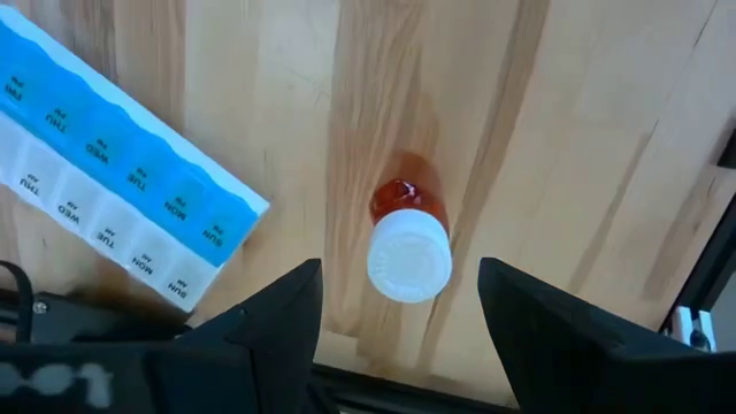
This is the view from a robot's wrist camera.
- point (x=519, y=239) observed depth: 0.231 m.
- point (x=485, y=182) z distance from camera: 0.221 m.
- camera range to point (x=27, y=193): 0.222 m.
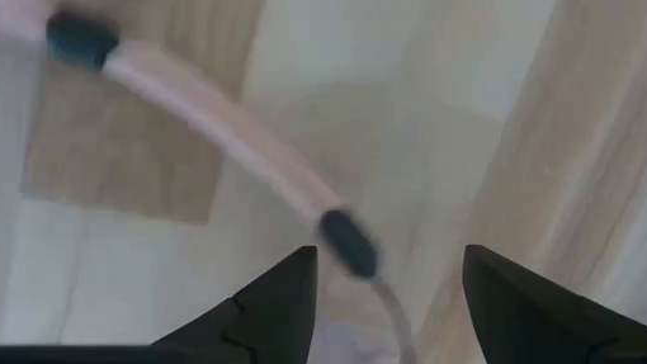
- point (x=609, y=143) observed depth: 0.155 m.
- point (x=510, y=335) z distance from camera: 0.078 m.
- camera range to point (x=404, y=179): 0.137 m.
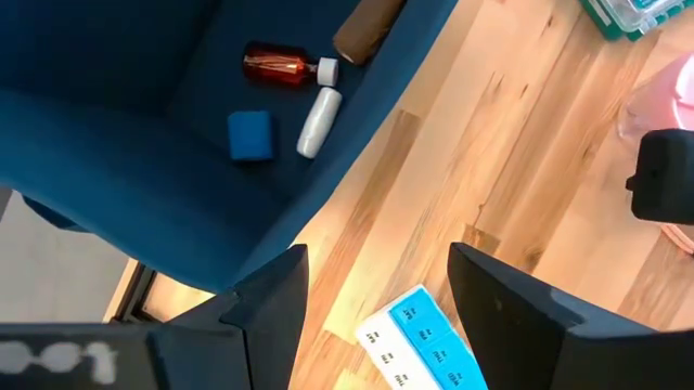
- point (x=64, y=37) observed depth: 0.292 m.
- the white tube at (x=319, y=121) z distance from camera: 0.392 m.
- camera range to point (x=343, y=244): 0.414 m.
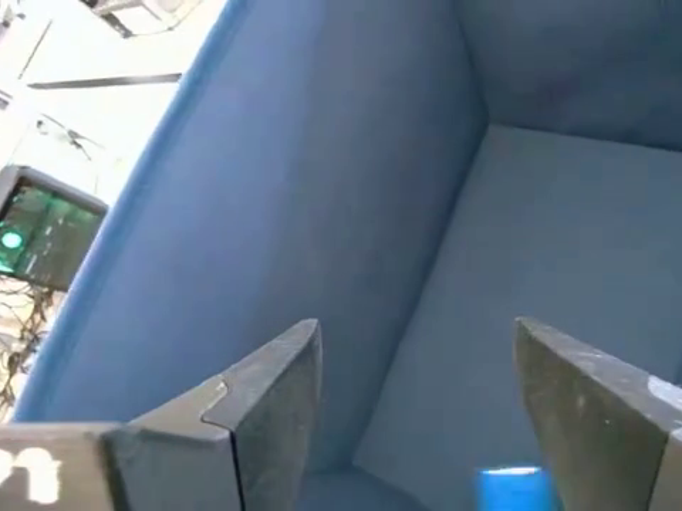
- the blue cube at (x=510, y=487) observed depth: 0.289 m.
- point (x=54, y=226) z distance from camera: 2.331 m.
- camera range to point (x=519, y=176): 0.402 m.
